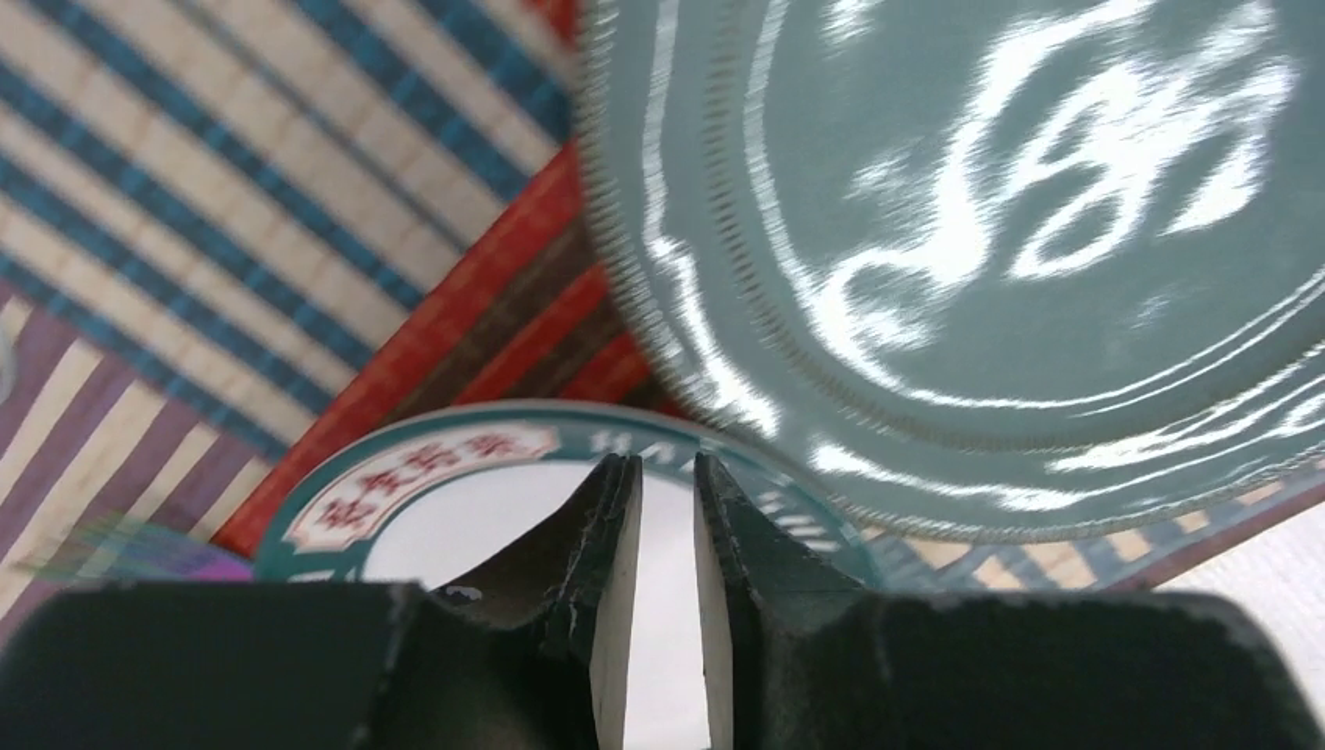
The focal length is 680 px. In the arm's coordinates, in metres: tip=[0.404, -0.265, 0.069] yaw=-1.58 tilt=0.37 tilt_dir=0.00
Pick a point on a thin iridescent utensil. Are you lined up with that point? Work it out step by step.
Thin iridescent utensil: at (117, 547)
Going straight down, the gripper lands at: (665, 426)
Offset right in the picture ~ -0.183 m
Offset up in the picture ~ -0.068 m
Picture right, in the arm's axes = (cos(yaw), sin(yaw)) = (cos(-1.58), sin(-1.58)) = (-0.009, -1.000)
Picture up, in the arm's axes = (-sin(yaw), cos(yaw)) = (1.000, -0.009)
Move = offset right * picture right + offset up * picture up = -0.183 * (-0.009, -1.000) + (-0.068) * (1.000, -0.009) = (-0.066, 0.184) m
Target = tip + move = (0.404, -0.265) + (-0.066, 0.184) = (0.338, -0.081) m
Length of the move = sqrt((-0.066)**2 + 0.184**2) = 0.195 m
Lined up (within 0.02 m)? 0.195 >= 0.02, so no
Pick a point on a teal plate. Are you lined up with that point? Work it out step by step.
Teal plate: at (958, 210)
Going straight down, the gripper lands at: (665, 426)
Offset right in the picture ~ 0.070 m
Offset up in the picture ~ 0.046 m
Picture right, in the arm's axes = (cos(yaw), sin(yaw)) = (cos(-1.58), sin(-1.58)) = (-0.009, -1.000)
Picture up, in the arm's axes = (-sin(yaw), cos(yaw)) = (1.000, -0.009)
Move = offset right * picture right + offset up * picture up = 0.070 * (-0.009, -1.000) + 0.046 * (1.000, -0.009) = (0.045, -0.070) m
Target = tip + move = (0.404, -0.265) + (0.045, -0.070) = (0.449, -0.335) m
Length of the move = sqrt(0.045**2 + (-0.070)**2) = 0.083 m
Lined up (within 0.02 m)? 0.083 >= 0.02, so no
